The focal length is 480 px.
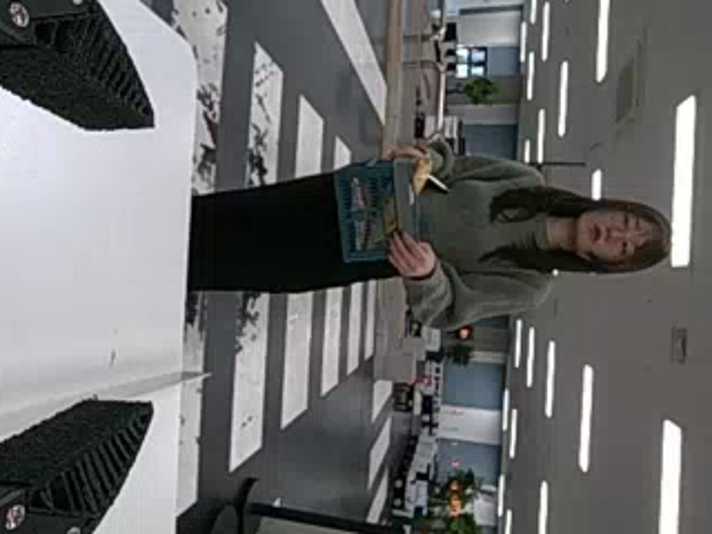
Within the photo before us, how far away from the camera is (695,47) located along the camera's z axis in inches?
145.64

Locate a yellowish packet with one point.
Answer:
[423,172]

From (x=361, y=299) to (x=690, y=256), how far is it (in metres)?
3.12

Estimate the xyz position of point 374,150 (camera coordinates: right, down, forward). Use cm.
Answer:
(22.4, -143.7, 593.5)

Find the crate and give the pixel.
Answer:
(345, 223)

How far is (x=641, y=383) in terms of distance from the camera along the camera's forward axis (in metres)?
4.36

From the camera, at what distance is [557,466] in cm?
735.8

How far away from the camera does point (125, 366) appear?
1.724 ft

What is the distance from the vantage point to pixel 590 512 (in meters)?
5.58

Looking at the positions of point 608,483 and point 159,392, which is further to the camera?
point 608,483

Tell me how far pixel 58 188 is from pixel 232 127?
2.01 meters

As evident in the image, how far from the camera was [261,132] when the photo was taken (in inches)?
103.88

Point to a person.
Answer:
(466,223)

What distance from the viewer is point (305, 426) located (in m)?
3.71

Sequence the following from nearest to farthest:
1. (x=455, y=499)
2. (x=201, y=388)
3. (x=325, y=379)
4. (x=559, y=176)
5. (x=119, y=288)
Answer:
(x=119, y=288), (x=201, y=388), (x=325, y=379), (x=559, y=176), (x=455, y=499)

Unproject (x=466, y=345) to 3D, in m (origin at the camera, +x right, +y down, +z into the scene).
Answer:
(2.736, 1.976, 12.236)

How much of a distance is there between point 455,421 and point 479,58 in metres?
8.50

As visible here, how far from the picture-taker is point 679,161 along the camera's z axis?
3765mm

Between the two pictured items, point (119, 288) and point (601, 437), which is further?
point (601, 437)

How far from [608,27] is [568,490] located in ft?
19.66
